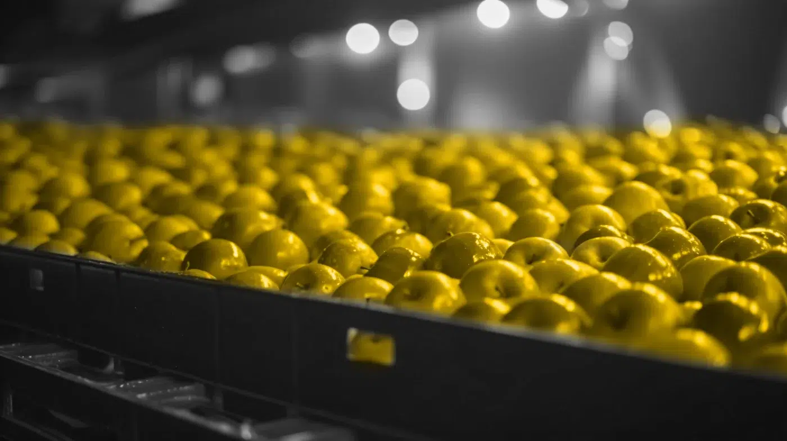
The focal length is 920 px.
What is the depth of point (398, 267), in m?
1.425
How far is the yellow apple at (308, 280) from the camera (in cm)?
139.4
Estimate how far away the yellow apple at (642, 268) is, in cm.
125.4
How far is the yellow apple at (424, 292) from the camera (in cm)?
119.6
